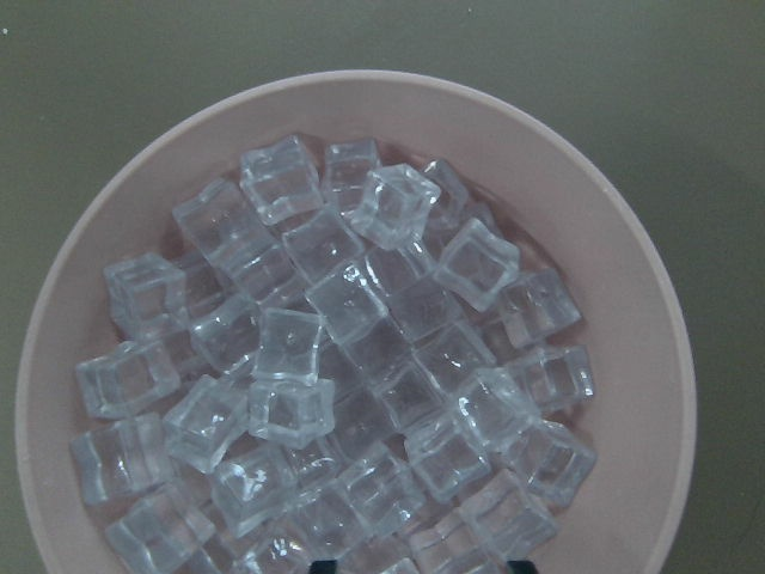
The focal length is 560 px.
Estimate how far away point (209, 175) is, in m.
0.198
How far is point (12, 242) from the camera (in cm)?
28.2
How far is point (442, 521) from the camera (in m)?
0.199
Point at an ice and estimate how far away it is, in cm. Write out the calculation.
Position in the image: (399, 196)
Edges: (377, 244), (411, 167)
Span in the image = √((411 − 377)² + (244 − 167)²) = 84 px
Actual span ≈ 2.9 cm
Distance = focal length × actual span ÷ span in the image = 560 × 2.9 ÷ 84 = 19.3 cm
